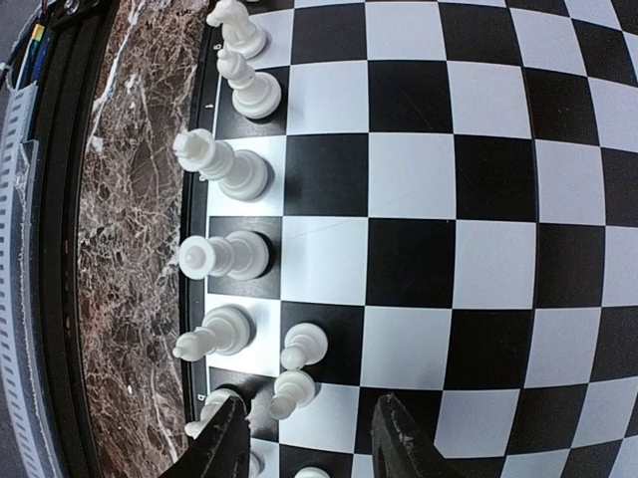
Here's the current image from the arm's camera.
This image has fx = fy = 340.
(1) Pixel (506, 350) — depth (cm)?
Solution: Around 10.7cm
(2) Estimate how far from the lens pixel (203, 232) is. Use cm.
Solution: Around 13.5cm
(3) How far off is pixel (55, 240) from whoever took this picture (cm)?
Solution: Around 18.0cm
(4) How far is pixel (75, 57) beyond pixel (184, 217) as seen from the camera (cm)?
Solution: Around 4.5cm
